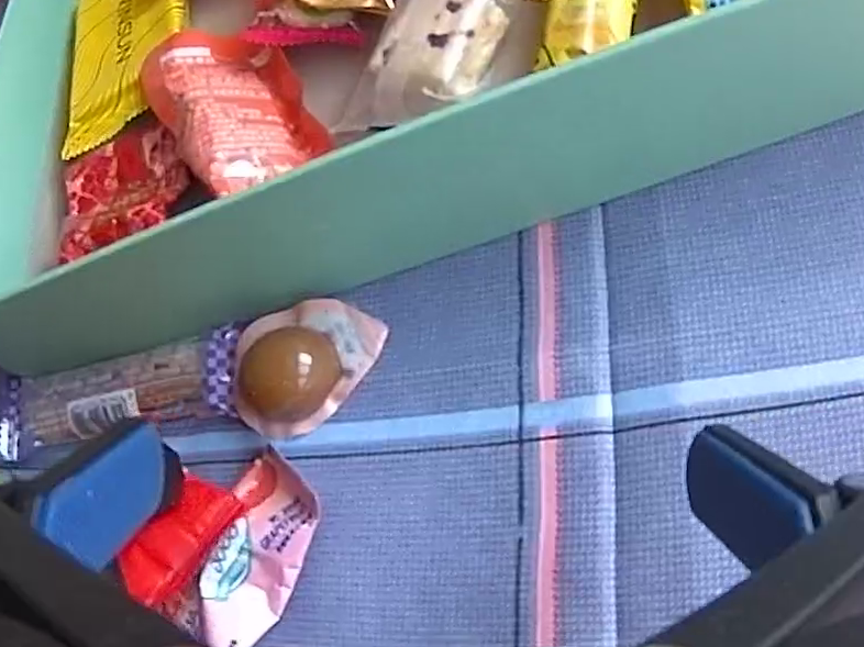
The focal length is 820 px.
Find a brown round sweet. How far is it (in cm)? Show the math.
Position in the image: (289, 372)
Edge pixels: (257, 413), (318, 331)
Size in pixels = sqrt((318 - 257)^2 + (413 - 331)^2) = 102 px
Physical size: about 3.0 cm
Distance = focal length * physical size / size in pixels = 820 * 3.0 / 102 = 24.1 cm
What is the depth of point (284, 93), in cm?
28.3
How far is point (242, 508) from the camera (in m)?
0.206
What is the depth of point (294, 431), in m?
0.230
